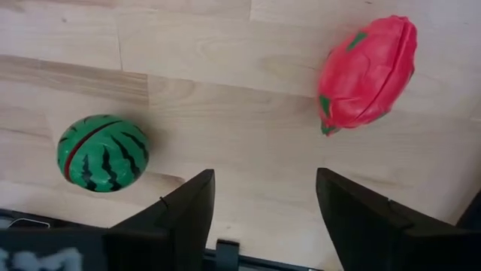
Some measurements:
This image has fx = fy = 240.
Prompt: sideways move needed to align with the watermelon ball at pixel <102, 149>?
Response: Left 10.7 centimetres.

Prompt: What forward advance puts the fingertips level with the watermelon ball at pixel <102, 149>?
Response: 5.8 centimetres.

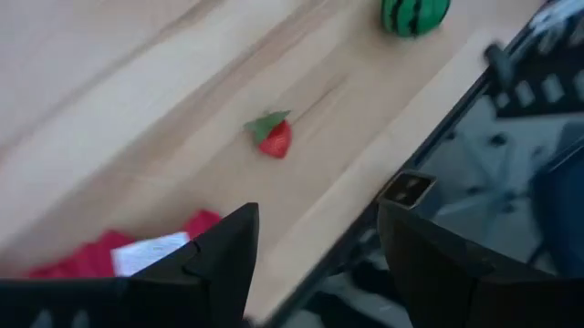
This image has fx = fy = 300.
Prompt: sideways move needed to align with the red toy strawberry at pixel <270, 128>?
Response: Left 2.9 centimetres.

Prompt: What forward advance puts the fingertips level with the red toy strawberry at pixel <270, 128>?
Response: 12.5 centimetres.

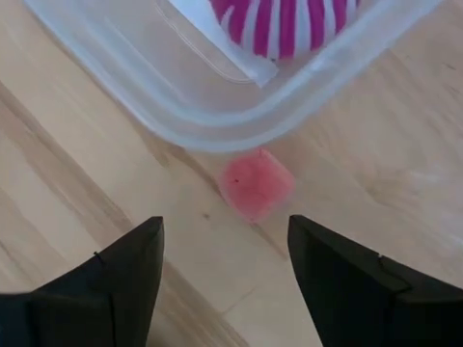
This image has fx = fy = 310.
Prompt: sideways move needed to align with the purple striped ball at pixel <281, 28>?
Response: Right 2.0 centimetres.

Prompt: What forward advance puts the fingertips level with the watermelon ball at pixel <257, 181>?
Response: 2.8 centimetres.

